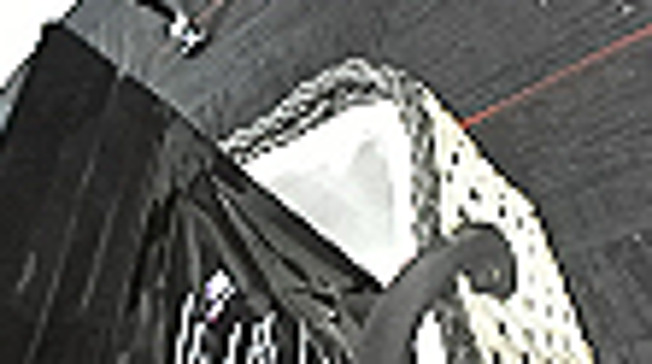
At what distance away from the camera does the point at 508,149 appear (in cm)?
78.6

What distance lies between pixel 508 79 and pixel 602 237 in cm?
27.5

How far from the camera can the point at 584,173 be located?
2.350 ft

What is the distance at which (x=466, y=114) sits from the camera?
83.9 centimetres

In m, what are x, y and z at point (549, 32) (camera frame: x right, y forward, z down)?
(0.326, 0.794, -0.218)

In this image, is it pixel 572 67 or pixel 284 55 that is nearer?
pixel 572 67

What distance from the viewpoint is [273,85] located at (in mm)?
1120

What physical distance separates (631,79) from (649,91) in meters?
0.027

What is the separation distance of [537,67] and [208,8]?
33.85 inches

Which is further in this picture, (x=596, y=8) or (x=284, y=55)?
(x=284, y=55)

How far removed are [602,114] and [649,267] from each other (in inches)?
8.30

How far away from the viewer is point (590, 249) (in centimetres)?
68.6

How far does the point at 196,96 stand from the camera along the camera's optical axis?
4.181 ft

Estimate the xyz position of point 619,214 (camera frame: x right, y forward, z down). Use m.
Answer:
(0.374, 0.679, 0.043)

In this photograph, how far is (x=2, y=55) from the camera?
5.709ft

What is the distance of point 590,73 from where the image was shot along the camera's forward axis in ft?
2.444

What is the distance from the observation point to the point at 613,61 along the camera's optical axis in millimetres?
731

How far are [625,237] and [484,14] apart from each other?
0.411 meters

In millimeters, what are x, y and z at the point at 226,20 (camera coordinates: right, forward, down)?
(-246, 1272, -392)

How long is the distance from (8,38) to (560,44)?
5.545ft

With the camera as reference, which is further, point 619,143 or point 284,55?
point 284,55
